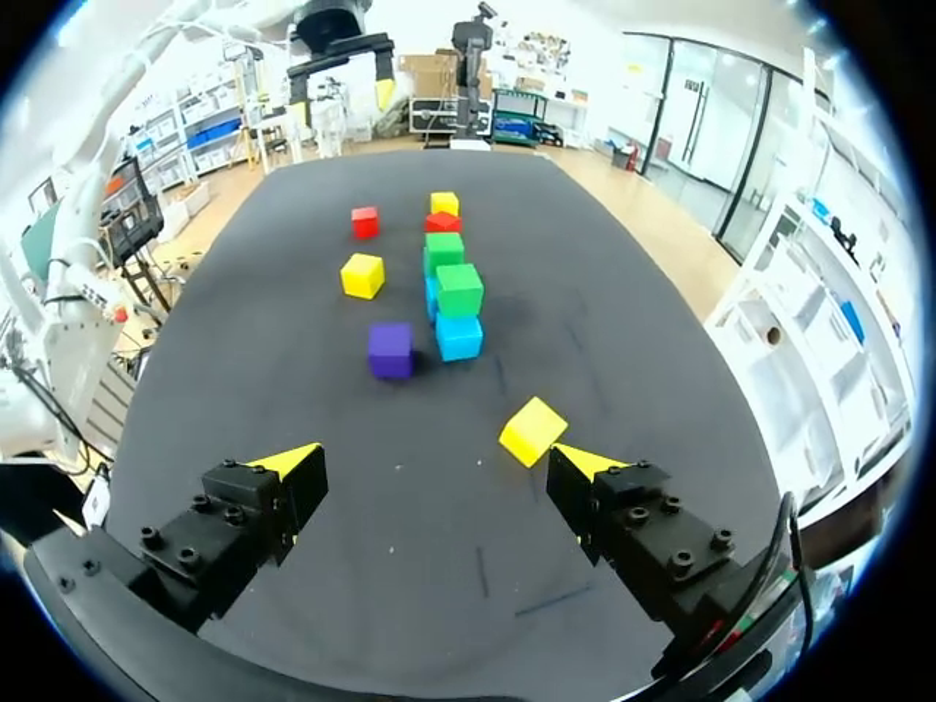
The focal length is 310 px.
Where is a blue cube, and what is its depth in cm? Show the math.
Position in the image: (459, 335)
Opposite edges: (436, 337), (483, 337)
Apparent span = 483 − 436 = 47 px
Physical span ≈ 3.6 cm
Distance = focal length × physical span / apparent span = 310 × 3.6 / 47 = 23.7 cm
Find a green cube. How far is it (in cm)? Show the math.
Position in the image: (459, 281)
Opposite edges: (460, 265), (460, 316)
Apparent span = 316 − 265 = 51 px
Physical span ≈ 4.0 cm
Distance = focal length × physical span / apparent span = 310 × 4.0 / 51 = 24.3 cm
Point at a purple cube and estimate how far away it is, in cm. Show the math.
Position in the image: (391, 340)
Opposite edges: (391, 323), (391, 378)
Apparent span = 378 − 323 = 55 px
Physical span ≈ 4.1 cm
Distance = focal length × physical span / apparent span = 310 × 4.1 / 55 = 23.1 cm
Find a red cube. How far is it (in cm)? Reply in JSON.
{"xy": [366, 218], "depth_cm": 34.5}
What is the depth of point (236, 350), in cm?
24.6
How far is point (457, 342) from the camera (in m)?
0.23
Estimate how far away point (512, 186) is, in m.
0.50
